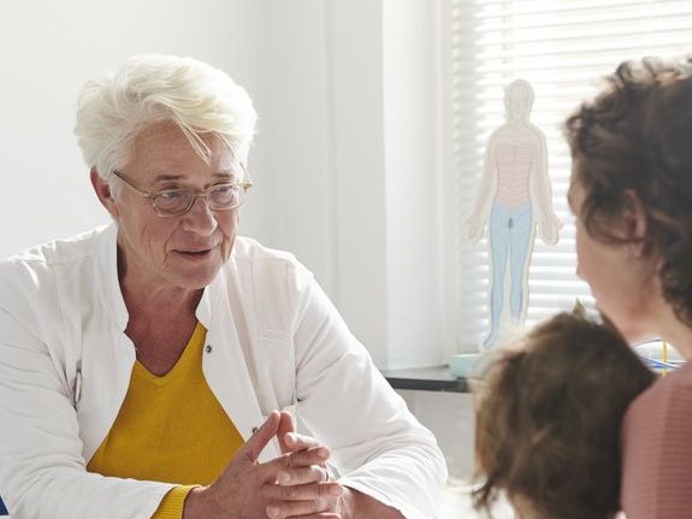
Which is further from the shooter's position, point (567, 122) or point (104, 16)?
point (104, 16)

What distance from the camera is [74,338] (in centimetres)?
237

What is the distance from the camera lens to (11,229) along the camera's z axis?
3350 mm

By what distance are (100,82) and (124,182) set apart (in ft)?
0.58

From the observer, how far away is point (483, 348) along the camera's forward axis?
139 inches

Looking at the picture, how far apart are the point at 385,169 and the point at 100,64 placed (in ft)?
2.47

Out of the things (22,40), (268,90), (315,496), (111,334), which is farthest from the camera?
(268,90)

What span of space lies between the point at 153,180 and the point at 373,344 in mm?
1511

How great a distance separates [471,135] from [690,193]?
2.60 metres

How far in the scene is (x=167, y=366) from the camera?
8.14 feet

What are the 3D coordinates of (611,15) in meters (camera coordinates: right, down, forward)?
(0.64, -0.59, 3.67)

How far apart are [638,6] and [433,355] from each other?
39.9 inches

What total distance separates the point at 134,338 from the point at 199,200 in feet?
0.86

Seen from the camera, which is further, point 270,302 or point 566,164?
point 566,164

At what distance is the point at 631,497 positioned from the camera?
3.87 ft

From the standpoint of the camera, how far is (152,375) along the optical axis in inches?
96.6

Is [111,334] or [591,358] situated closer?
[591,358]

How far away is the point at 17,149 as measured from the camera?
3366 millimetres

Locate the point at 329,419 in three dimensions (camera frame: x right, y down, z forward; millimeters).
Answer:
(-28, 264, 2502)

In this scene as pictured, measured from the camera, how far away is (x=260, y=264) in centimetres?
258

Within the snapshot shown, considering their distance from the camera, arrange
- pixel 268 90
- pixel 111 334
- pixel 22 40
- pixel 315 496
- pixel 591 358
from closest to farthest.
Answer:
pixel 591 358, pixel 315 496, pixel 111 334, pixel 22 40, pixel 268 90

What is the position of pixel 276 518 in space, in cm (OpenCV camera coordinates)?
(-9, 34, 200)

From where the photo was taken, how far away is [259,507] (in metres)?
2.01
